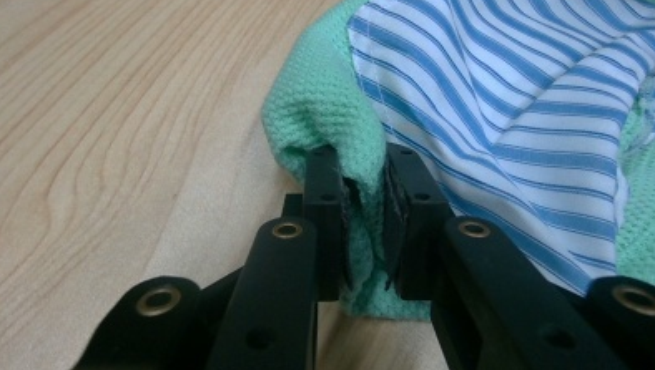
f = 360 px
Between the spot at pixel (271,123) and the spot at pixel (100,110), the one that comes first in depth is the spot at pixel (271,123).
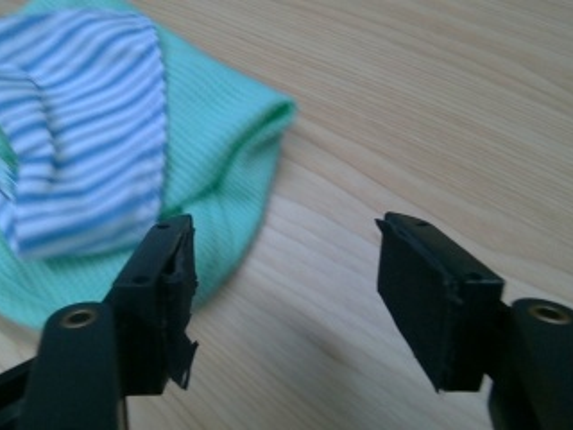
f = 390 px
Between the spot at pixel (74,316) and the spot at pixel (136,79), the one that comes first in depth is the spot at pixel (74,316).
